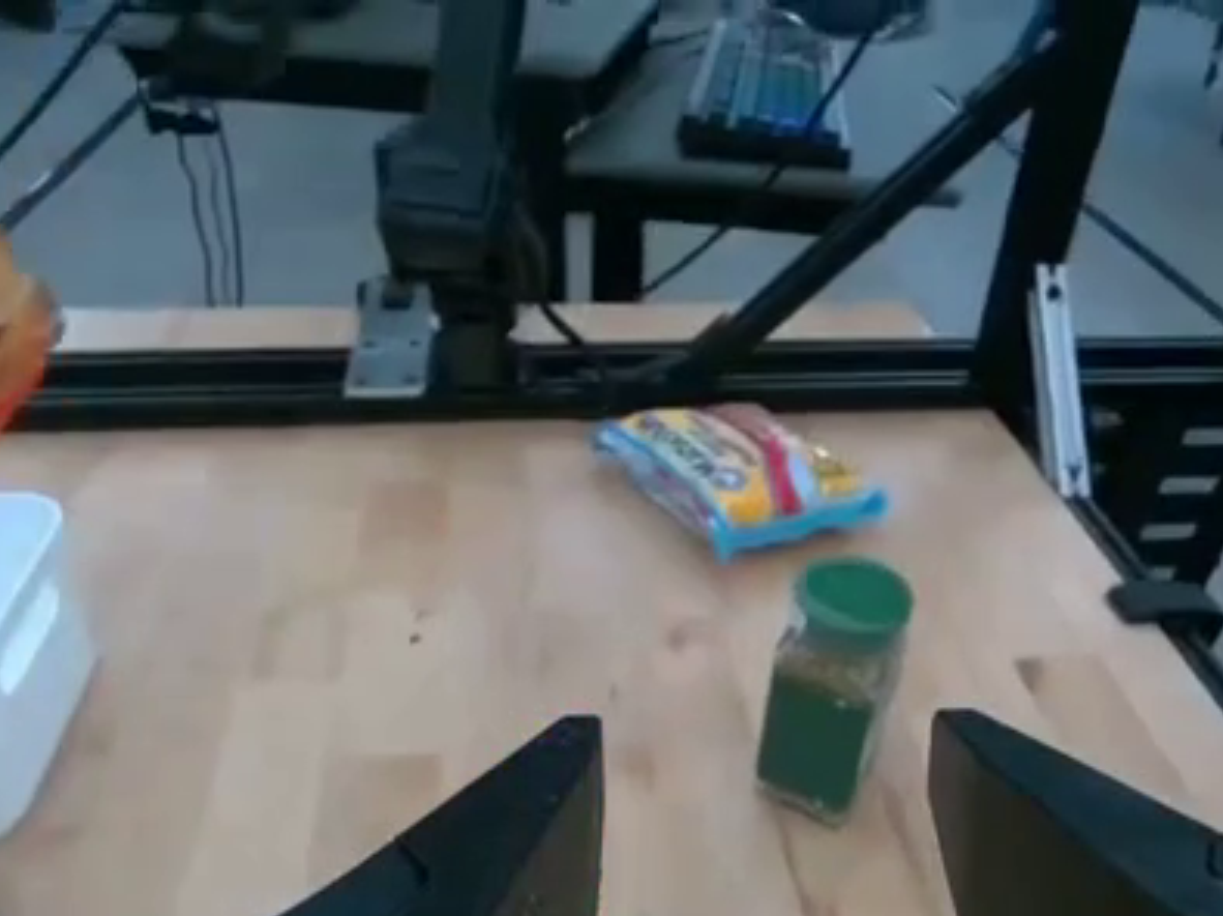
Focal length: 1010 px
In camera terms, the target is the spice jar at pixel column 833, row 681: what left/right, up/down and forward/back move should the green lid at pixel column 855, row 594 make to get there? [centimetres]
Answer: left 0.8 cm, down 3.2 cm and forward 0.2 cm
Is the spice jar wider than 5.7 cm across?
Answer: no
In this gripper camera view, is the green lid narrow enough to fit between fingers that open to 3 cm?
Answer: no
